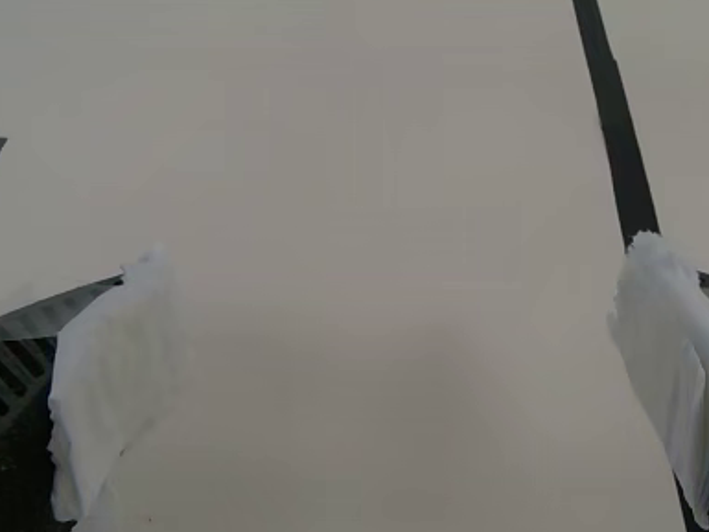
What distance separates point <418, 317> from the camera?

In this image, the depth of point <418, 317> is roughly 34.4 cm.

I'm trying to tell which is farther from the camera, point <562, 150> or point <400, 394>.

Looking at point <562, 150> and point <400, 394>, the one further back is point <562, 150>.

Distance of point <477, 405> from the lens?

Point <477, 405> has a depth from the camera of 31.1 cm.

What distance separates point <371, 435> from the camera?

The distance between the lens and point <371, 435> is 30.6 cm.

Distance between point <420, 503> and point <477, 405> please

As the crow flies, point <420, 503> to point <477, 405> is 5.1 cm.

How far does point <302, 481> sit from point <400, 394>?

The distance from point <400, 394> to point <302, 481> is 5.6 cm.

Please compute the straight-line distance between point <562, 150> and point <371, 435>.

Between point <562, 150> and point <371, 435>, the distance is 20.9 cm.

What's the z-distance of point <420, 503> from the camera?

Along the camera's viewing axis, point <420, 503> is 28.5 cm out.

